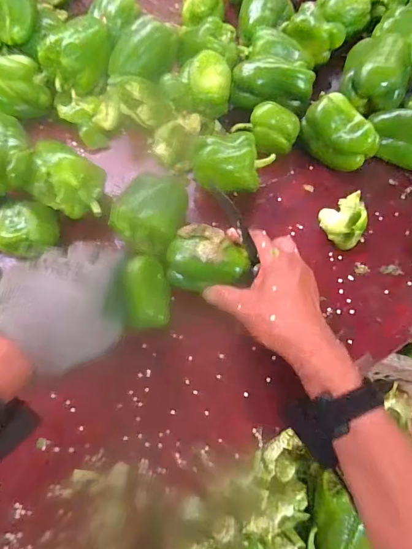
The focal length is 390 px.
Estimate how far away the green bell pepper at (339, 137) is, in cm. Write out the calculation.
Endpoints: (308, 107), (363, 164)
Real size ~ 11.0 cm
Size in the image = sqrt((363 - 308)**2 + (164 - 107)**2) = 79 px
Depth = focal length * real size / size in the image = 390 * 11.0 / 79 = 54.3 cm
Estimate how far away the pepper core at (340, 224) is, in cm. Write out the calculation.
Endpoints: (322, 230), (365, 206)
Real size ~ 6.3 cm
Size in the image = sqrt((365 - 322)**2 + (230 - 206)**2) = 49 px
Depth = focal length * real size / size in the image = 390 * 6.3 / 49 = 50.1 cm
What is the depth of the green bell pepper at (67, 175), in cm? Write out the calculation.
Endpoints: (66, 145), (66, 216)
Real size ~ 9.1 cm
Size in the image = 216 - 145 = 71 px
Depth = focal length * real size / size in the image = 390 * 9.1 / 71 = 50.0 cm
